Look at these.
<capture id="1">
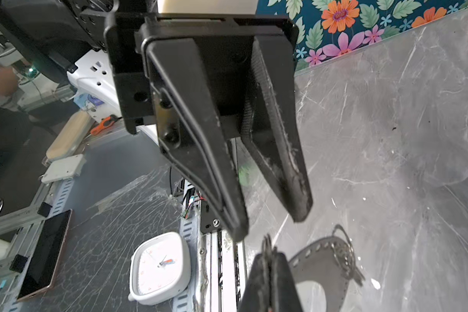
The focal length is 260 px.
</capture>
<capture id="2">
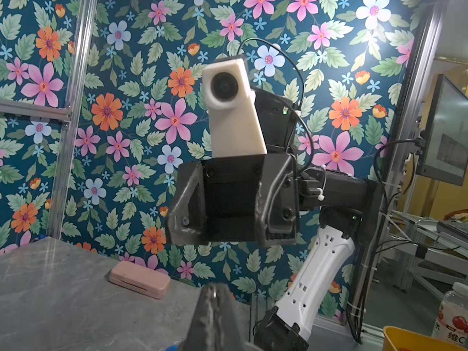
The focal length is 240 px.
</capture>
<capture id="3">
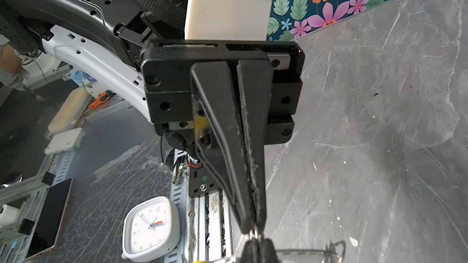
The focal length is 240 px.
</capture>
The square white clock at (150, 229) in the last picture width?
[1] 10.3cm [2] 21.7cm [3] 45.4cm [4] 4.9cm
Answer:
[1] 10.3cm
